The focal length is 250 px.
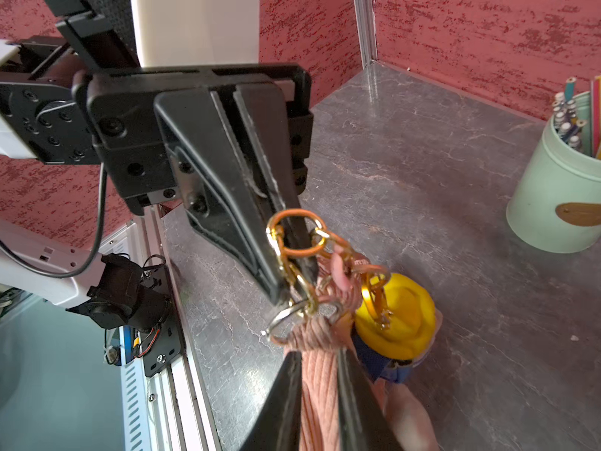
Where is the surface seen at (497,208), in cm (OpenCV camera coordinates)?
(31.0, -2.5, 37.8)

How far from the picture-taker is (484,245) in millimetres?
358

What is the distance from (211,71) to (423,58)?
677 mm

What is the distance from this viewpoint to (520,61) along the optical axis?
0.426m

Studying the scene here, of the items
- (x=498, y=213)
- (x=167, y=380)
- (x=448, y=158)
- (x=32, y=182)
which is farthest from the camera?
(x=32, y=182)

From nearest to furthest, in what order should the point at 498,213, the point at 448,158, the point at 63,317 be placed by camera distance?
1. the point at 498,213
2. the point at 448,158
3. the point at 63,317

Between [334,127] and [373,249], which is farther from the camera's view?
[334,127]

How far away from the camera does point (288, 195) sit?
3.54 inches

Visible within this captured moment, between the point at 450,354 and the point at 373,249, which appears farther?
the point at 373,249

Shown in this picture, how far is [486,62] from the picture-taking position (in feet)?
1.569

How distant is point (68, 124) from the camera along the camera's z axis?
16.7 cm

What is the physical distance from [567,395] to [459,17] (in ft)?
1.959

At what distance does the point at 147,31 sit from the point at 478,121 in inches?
22.31

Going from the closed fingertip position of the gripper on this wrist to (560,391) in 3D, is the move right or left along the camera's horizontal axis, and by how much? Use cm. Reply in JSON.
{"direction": "right", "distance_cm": 27.4}

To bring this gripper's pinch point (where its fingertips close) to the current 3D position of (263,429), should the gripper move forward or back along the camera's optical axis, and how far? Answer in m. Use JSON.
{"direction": "back", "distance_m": 0.033}

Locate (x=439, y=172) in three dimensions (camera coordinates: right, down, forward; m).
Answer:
(0.255, -0.090, 0.446)

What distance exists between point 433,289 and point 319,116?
48.3cm

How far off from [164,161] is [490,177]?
0.483 metres

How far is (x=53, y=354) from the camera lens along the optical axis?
0.537 meters

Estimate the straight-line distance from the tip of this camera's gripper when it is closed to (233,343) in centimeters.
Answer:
36.4

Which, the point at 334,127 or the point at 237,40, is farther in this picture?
the point at 334,127

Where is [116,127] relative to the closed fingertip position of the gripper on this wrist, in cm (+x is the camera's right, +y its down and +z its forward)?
(-7.6, -8.3, 0.3)

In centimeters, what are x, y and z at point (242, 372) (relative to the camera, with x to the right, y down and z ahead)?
(-8.6, 20.5, 39.0)

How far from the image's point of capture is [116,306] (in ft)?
1.266

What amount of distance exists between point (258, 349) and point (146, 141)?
14.22 inches

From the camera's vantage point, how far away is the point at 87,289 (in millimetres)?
358

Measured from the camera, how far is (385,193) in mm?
464
